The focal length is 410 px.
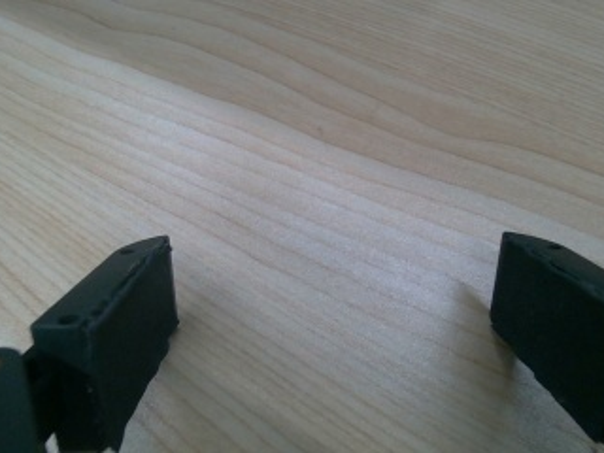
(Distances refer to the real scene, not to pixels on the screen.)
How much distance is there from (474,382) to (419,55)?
0.362ft

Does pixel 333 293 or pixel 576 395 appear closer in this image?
pixel 576 395

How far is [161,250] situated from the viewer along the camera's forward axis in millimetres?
80

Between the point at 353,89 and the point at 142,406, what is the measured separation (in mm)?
112

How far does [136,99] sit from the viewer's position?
0.447ft

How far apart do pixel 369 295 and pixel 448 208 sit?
0.116 ft

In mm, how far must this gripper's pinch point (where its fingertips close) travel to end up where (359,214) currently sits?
13

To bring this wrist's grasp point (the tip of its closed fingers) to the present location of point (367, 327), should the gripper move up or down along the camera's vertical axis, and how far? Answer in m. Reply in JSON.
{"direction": "down", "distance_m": 0.018}

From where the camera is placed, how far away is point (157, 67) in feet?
0.472

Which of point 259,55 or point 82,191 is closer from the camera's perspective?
point 82,191

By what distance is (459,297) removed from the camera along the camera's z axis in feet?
0.340

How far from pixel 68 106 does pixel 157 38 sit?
42mm

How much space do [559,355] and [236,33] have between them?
0.469ft

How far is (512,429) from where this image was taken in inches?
3.53

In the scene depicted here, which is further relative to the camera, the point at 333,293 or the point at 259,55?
the point at 259,55

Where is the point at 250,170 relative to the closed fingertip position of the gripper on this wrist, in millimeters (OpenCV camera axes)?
(-24, -23, 10)

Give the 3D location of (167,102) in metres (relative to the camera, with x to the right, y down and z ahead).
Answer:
(-0.045, -0.041, 0.135)

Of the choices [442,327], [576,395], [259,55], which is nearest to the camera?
[576,395]

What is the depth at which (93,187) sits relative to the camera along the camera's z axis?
11.9cm

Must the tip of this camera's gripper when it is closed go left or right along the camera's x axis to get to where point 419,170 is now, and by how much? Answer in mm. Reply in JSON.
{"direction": "right", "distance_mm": 27}

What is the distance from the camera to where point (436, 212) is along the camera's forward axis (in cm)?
11.5

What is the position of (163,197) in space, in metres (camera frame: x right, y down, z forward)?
(-0.040, -0.008, 0.118)

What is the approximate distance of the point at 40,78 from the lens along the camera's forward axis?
141 mm

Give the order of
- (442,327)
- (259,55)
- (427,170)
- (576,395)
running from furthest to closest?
(259,55) → (427,170) → (442,327) → (576,395)

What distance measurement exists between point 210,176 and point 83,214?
0.121 ft

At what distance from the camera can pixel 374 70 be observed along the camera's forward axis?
5.62 inches

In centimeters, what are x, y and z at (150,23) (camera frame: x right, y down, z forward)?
(-5.8, -7.8, 15.6)
